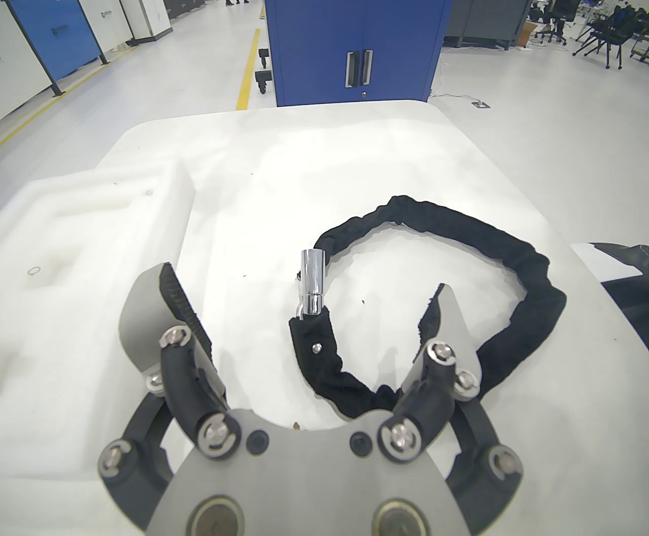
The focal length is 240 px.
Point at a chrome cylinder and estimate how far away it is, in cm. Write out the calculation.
Location: (312, 267)
Edge pixels: (311, 315), (313, 249)
Span in the image = sqrt((313 - 311)**2 + (315 - 249)**2) = 66 px
Actual span ~ 4.8 cm
Distance from the camera = focal length * actual span / span in the image = 240 * 4.8 / 66 = 17.5 cm
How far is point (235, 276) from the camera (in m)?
0.229
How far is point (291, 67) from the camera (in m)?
0.836
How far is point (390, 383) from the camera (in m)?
0.165
